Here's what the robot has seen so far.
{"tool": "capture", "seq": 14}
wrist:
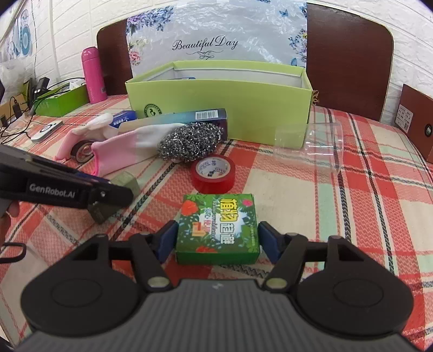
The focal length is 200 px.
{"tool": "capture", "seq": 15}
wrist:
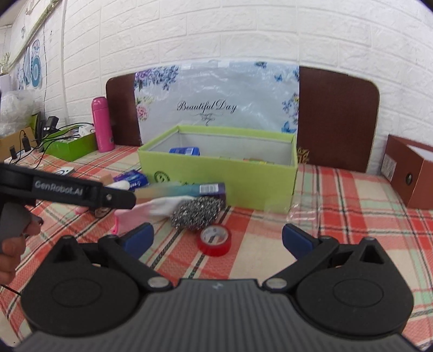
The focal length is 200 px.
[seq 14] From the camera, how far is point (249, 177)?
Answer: roughly 22.1 cm
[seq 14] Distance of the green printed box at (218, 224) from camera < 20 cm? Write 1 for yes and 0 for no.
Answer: 1
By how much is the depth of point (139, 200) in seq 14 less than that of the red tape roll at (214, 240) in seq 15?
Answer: 5.4 cm
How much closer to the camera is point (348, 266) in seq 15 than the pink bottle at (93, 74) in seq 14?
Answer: 43.5 cm
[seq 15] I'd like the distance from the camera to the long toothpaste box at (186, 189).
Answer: roughly 30.3 cm
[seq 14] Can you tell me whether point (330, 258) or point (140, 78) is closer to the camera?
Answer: point (330, 258)
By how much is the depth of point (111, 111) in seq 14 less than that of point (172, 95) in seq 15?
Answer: 10.5 cm
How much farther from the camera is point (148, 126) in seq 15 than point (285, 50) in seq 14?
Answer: 24.6 cm
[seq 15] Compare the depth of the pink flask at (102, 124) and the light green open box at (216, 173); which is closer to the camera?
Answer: the light green open box
